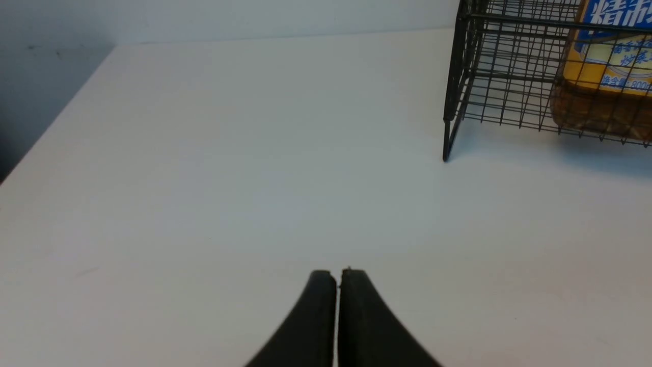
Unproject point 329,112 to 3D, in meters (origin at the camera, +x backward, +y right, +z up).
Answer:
(-0.433, 0.001, 0.072)

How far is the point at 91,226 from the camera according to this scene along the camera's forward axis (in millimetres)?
340

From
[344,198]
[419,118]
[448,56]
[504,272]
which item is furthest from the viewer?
[448,56]

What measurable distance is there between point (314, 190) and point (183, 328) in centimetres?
13.9

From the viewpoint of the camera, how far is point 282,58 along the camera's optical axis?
1.699 ft

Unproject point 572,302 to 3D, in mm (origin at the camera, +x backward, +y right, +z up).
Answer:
(-273, 144, -67)

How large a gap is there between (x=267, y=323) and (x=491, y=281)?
140 mm

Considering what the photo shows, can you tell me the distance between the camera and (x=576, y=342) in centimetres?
25.5

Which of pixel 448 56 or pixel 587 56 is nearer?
pixel 587 56

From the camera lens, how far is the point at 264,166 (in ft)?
1.25

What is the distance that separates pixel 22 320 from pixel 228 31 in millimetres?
388

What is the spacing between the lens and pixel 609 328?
26.0 centimetres

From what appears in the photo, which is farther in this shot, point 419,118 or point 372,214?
point 419,118

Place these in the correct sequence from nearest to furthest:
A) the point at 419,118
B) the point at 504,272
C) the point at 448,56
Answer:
the point at 504,272 → the point at 419,118 → the point at 448,56

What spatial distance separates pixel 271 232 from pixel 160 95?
0.772 ft

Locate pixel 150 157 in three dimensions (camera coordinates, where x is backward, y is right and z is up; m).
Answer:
(-0.396, -0.153, 0.027)

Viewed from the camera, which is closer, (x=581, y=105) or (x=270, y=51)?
(x=581, y=105)

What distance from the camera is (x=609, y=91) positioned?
1.065 ft

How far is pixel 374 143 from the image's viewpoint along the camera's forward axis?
1.294 ft

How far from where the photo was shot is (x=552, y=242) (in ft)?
1.01

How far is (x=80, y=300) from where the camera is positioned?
11.49 inches

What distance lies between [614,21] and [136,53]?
19.03 inches

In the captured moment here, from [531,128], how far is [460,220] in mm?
134
